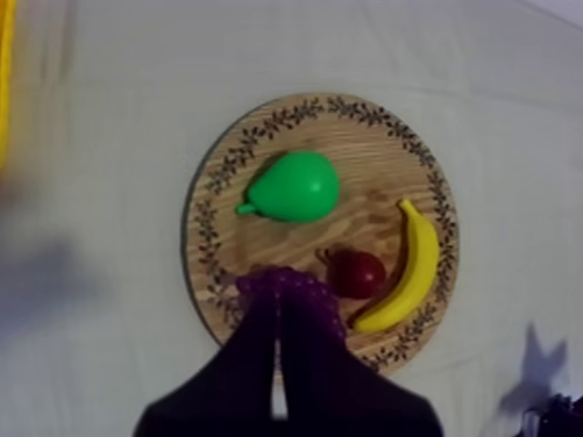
[request] Not the pixel distance, the real one: how far is pixel <537, 283> from the pear at pixel <294, 186>?
(A) 650 millimeters
(B) 430 millimeters
(C) 285 millimeters
[reply] (B)
[request] Tell me the distance from the camera to the pear at pixel <294, 186>.
(A) 711 millimeters
(B) 247 millimeters
(C) 419 millimeters
[reply] (C)
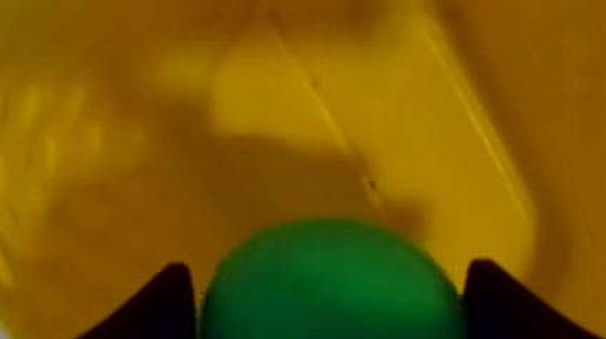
[request] Not the pixel distance, the real one: how far is pixel <367, 190> from pixel <505, 232>?
(A) 122 millimeters
(B) 30 millimeters
(C) 61 millimeters
(D) 15 millimeters
[reply] (C)
[request] Tell me the distance from the camera to pixel <475, 202>.
(A) 217 millimeters
(B) 151 millimeters
[reply] (A)
